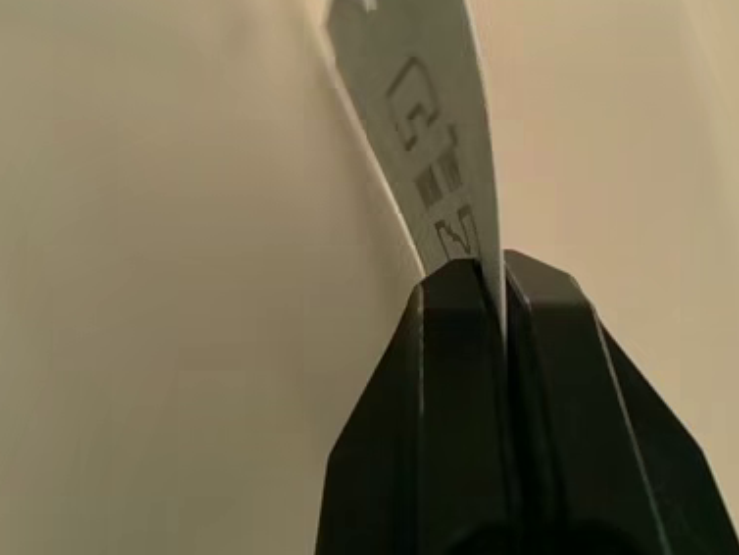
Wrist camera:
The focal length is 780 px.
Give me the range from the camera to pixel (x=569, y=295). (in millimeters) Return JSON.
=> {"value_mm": 76}
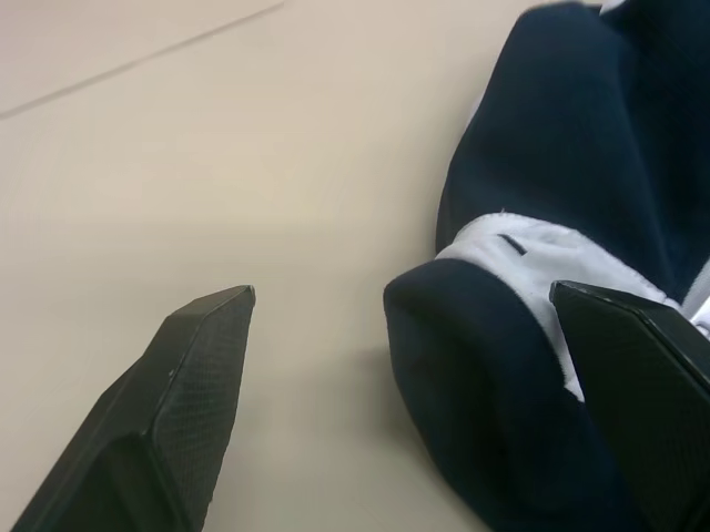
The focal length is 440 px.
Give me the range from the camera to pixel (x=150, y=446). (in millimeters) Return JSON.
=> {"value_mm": 56}
